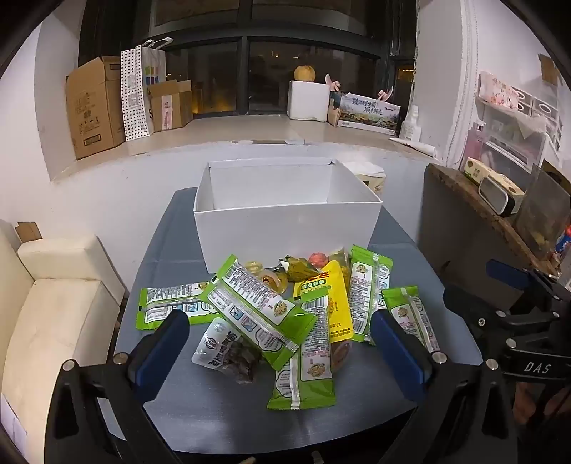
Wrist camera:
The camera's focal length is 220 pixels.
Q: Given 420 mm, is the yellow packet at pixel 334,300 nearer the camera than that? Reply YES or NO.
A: YES
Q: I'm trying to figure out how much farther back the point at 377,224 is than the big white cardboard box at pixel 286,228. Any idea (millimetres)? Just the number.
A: 172
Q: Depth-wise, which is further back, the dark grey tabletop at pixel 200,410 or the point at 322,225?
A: point at 322,225
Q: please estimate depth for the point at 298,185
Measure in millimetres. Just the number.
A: 497
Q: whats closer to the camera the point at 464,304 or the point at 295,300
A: point at 464,304
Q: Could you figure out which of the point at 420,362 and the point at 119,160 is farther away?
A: point at 119,160
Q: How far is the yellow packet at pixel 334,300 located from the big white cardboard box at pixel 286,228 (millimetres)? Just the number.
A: 122
